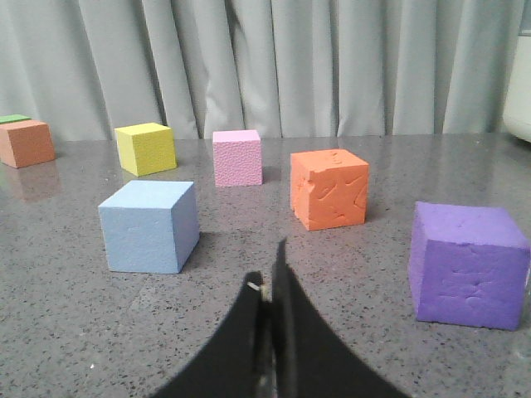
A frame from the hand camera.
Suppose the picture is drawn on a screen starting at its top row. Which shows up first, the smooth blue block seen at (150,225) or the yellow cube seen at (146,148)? the yellow cube
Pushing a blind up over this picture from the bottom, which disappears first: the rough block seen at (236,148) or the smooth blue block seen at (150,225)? the smooth blue block
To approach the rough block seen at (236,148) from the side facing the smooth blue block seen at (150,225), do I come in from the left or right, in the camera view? left
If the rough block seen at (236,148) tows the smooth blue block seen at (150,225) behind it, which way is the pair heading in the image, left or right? right
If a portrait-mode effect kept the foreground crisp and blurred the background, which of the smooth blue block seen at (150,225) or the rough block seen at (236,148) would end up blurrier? the rough block
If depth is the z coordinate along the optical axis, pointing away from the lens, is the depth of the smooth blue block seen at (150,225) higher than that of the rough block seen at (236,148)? no
